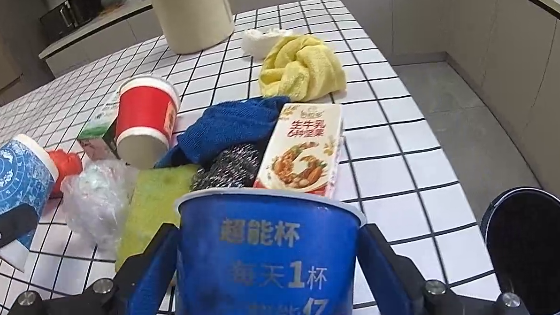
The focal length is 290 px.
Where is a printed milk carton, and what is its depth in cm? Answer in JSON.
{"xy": [302, 150], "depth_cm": 19.8}
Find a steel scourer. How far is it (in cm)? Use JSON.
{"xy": [227, 166], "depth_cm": 19.4}
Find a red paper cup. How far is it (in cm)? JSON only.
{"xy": [145, 122], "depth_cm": 24.5}
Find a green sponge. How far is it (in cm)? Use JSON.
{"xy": [154, 204], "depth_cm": 20.6}
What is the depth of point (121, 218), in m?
0.202
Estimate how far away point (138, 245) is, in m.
0.181
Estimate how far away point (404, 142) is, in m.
0.223
